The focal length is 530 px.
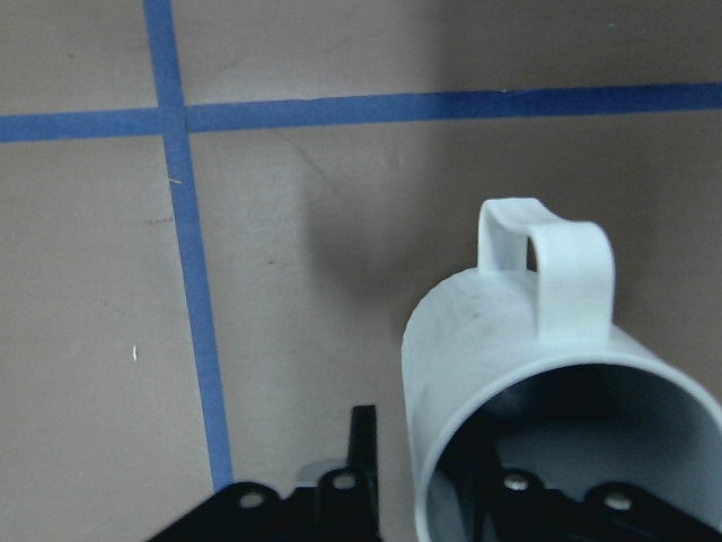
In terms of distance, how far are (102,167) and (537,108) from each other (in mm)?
167

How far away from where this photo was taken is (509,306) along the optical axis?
155 mm

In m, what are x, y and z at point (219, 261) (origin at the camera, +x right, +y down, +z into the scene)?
(-0.062, -0.004, 0.215)

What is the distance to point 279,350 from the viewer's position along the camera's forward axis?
228 millimetres

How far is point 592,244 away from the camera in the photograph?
5.05 inches

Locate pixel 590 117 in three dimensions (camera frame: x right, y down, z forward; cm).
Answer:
(8.2, -5.7, 19.7)

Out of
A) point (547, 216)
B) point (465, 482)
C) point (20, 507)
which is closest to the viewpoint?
point (465, 482)

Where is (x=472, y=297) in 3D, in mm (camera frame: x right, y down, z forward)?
(34, 9, 177)

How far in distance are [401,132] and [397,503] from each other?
17.2 cm

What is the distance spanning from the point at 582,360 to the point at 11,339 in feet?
0.75

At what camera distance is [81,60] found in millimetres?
191

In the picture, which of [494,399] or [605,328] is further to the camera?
[494,399]

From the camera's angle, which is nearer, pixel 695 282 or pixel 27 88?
pixel 27 88

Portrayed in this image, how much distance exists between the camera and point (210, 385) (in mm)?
233

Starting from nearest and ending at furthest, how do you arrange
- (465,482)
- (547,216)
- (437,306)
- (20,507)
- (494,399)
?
(465,482) < (547,216) < (437,306) < (494,399) < (20,507)

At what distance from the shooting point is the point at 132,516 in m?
0.26

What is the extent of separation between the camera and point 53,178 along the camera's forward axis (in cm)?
20.4

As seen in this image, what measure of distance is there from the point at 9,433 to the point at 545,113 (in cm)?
27.1

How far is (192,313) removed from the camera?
22.2cm

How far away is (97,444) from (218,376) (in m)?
0.07

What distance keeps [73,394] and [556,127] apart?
0.765 feet

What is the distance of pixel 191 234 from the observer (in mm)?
211
